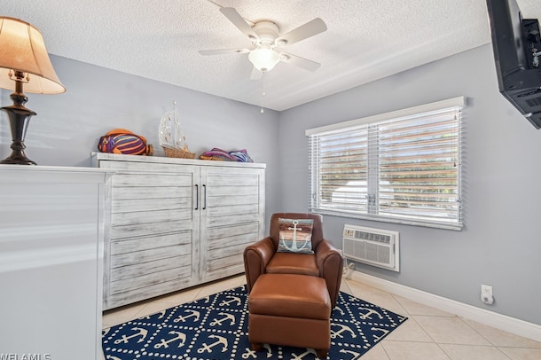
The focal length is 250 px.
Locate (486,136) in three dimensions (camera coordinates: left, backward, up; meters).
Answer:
(-1.94, -2.24, 0.39)

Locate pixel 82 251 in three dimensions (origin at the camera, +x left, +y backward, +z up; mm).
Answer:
(773, -1036, -292)

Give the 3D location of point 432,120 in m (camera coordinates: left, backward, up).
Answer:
(-1.66, -2.56, 0.61)

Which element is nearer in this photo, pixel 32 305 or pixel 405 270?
pixel 32 305

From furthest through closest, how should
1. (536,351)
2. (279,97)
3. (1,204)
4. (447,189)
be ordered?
1. (279,97)
2. (447,189)
3. (536,351)
4. (1,204)

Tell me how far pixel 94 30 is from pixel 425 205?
11.2ft

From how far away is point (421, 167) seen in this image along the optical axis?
2.61 metres

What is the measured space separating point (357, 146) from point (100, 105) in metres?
3.01

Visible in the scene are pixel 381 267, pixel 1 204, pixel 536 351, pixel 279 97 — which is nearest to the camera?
pixel 1 204

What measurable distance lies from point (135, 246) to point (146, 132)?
1.33 meters

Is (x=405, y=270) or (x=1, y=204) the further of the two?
(x=405, y=270)

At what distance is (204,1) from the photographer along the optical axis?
5.60 feet

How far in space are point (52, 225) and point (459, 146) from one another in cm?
303

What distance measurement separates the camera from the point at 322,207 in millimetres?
3646

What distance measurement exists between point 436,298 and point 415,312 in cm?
30

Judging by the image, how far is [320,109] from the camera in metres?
3.67

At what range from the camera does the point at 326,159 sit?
3.61 metres

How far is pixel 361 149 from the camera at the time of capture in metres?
3.17

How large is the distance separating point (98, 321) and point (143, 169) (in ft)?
5.77

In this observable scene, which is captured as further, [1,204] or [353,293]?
[353,293]

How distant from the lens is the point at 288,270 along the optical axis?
2298 millimetres

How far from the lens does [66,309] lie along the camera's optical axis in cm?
101

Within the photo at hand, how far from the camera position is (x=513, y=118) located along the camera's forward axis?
6.87ft
